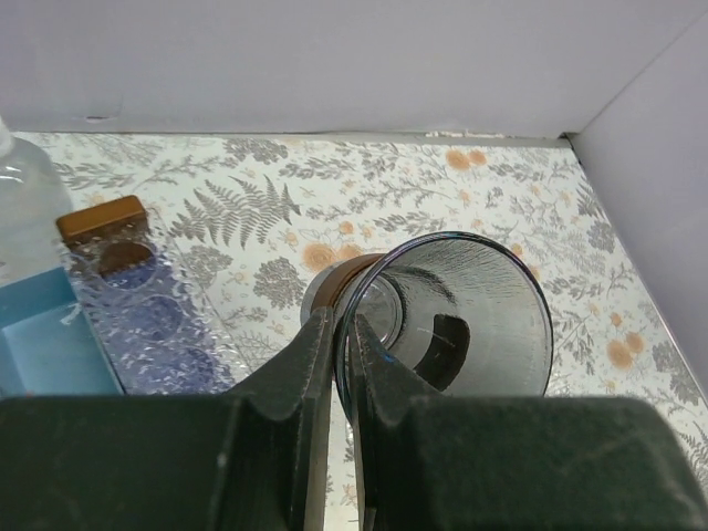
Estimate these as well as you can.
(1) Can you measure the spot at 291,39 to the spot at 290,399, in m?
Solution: The Euclidean distance from the spot at 291,39 to the spot at 290,399 measures 0.50m.
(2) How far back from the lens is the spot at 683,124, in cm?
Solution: The spot at 683,124 lies at roughly 64cm from the camera.
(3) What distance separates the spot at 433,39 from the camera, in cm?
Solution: Seen from the camera, the spot at 433,39 lies at a depth of 54cm.
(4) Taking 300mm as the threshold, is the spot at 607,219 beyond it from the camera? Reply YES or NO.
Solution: YES.
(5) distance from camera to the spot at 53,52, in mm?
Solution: The range from the camera to the spot at 53,52 is 429mm.
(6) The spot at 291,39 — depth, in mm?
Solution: Along the camera's viewing axis, the spot at 291,39 is 486mm out.
